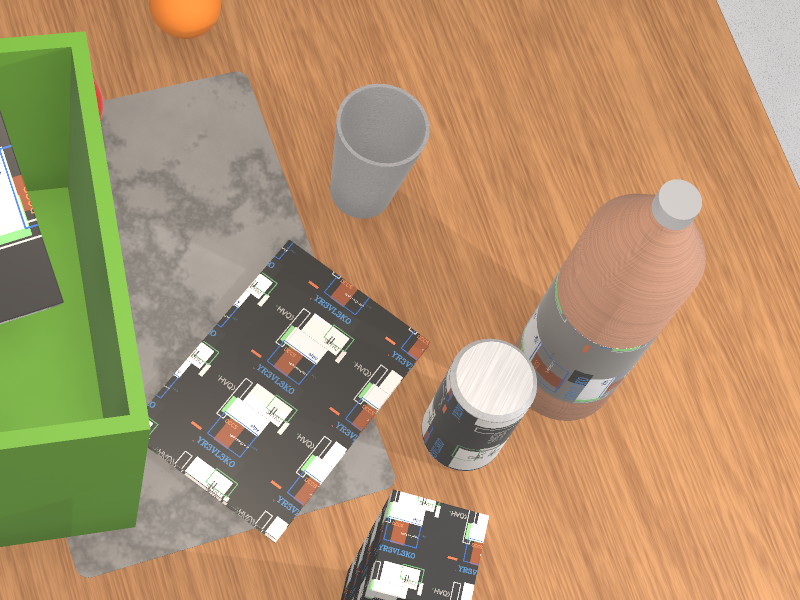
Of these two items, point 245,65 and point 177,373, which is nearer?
point 177,373

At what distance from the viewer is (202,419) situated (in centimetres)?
141.8

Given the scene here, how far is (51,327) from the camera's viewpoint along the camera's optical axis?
1434 mm

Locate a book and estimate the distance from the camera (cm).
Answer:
(281, 389), 143.9 cm

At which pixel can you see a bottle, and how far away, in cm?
(613,298), 127.6 cm

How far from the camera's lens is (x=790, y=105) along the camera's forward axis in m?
2.574

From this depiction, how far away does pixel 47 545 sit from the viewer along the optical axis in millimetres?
1368

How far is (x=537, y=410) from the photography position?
1.478 meters

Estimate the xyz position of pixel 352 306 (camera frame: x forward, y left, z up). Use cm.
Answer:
(147.9, 3.8, -0.5)

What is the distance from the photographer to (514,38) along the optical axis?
1.621 metres

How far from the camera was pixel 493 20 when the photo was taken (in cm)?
162.5

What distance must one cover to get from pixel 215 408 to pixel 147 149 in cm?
23.6

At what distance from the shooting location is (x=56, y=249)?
4.792ft

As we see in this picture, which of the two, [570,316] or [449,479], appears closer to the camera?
[570,316]

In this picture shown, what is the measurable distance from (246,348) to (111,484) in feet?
0.686

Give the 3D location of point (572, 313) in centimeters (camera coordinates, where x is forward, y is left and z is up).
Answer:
(133.3, -12.5, -1.0)

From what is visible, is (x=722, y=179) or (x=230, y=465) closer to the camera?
(x=230, y=465)

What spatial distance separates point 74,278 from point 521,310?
1.193 ft

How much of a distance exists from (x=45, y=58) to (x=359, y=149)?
0.314 m
